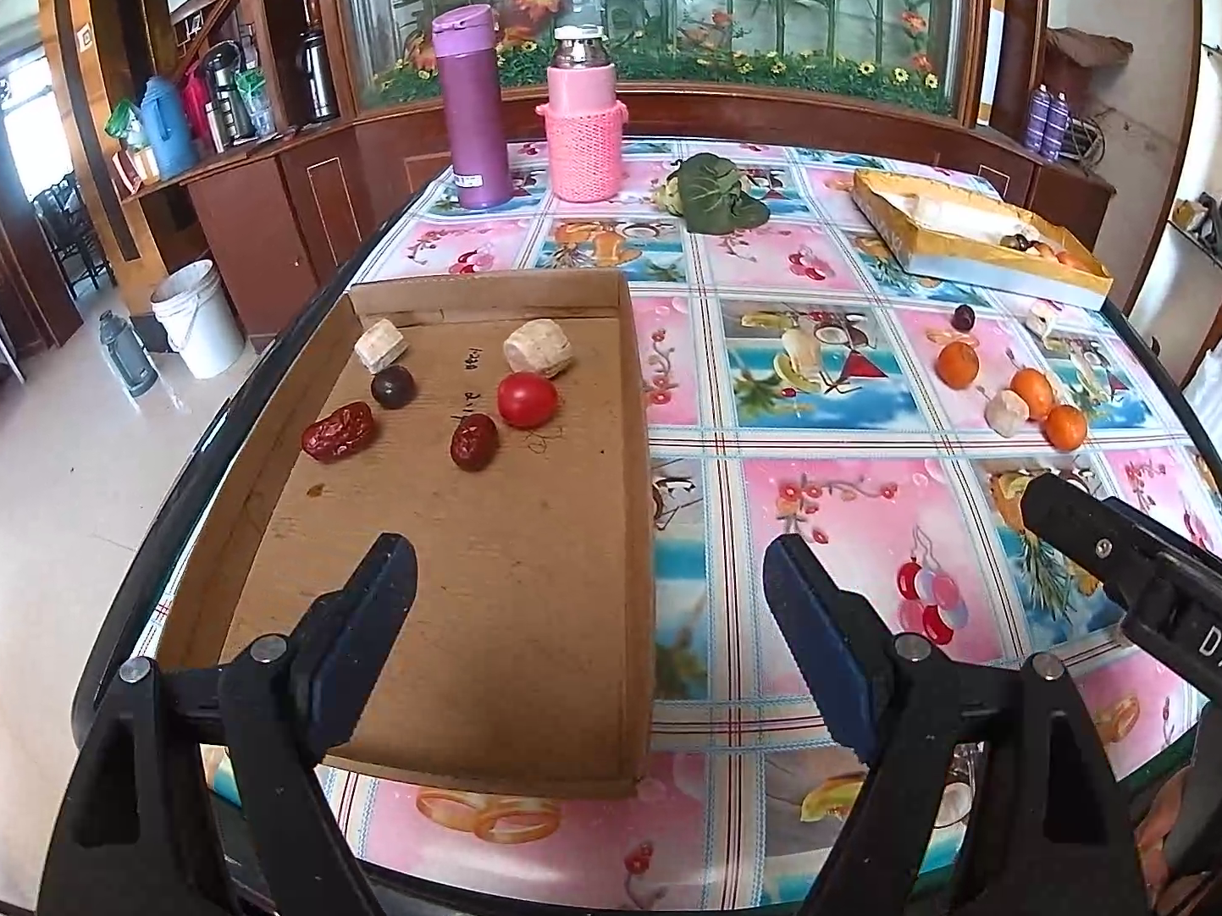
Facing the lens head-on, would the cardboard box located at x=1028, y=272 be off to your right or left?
left
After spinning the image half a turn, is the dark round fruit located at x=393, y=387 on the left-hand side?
no
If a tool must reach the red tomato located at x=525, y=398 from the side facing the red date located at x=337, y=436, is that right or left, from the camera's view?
left
